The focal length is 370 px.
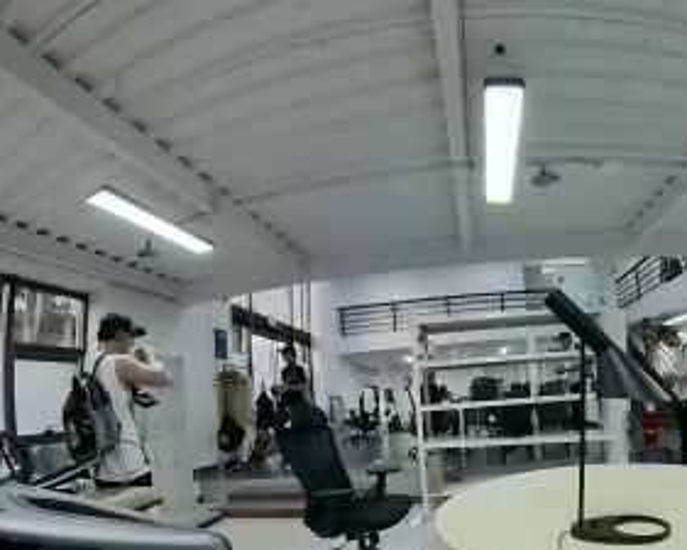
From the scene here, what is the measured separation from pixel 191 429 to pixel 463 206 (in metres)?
4.457

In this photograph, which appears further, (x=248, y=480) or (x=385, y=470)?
(x=248, y=480)

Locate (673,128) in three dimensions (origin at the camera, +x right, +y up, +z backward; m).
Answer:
(2.187, 1.279, -2.062)

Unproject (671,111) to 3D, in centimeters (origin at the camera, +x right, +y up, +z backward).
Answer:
(202.9, 132.3, -194.2)

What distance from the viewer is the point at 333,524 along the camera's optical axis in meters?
1.768

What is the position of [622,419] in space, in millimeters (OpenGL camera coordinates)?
(2690, -1291, -2732)

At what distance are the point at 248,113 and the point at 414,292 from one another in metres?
4.427

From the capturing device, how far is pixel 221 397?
5.255m

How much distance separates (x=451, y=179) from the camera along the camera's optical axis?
319.7 centimetres

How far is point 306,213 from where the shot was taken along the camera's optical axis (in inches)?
150.69

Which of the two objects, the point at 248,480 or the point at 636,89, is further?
the point at 248,480

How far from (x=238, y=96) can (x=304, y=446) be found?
2.134m

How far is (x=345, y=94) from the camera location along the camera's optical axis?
7.811 feet

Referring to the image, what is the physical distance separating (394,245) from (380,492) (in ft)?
9.698

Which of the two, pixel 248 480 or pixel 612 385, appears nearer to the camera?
pixel 612 385

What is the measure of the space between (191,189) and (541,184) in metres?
2.556

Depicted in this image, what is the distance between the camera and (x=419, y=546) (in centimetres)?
216.8

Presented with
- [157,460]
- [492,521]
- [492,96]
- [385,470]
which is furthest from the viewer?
[157,460]

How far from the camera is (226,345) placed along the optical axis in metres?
6.269

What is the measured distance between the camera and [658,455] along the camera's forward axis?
2560mm

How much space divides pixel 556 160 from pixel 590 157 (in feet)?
1.509

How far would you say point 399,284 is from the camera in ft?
21.202

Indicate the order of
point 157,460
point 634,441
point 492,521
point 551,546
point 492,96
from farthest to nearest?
1. point 157,460
2. point 634,441
3. point 492,96
4. point 492,521
5. point 551,546
